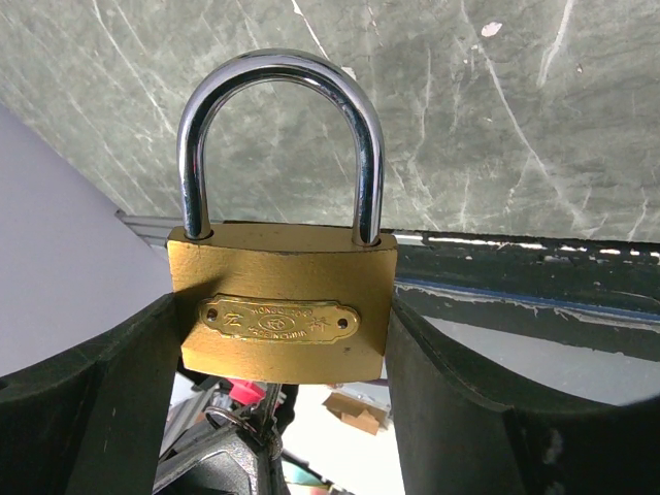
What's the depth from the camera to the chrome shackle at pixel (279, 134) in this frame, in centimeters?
31.0 cm
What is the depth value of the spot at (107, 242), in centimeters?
66.2 cm
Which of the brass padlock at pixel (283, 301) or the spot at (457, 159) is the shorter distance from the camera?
the brass padlock at pixel (283, 301)
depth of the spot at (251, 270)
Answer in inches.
5.0 in
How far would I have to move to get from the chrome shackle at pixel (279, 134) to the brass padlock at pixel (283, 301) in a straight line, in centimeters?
20.5 cm
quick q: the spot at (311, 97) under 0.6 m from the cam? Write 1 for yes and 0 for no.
1
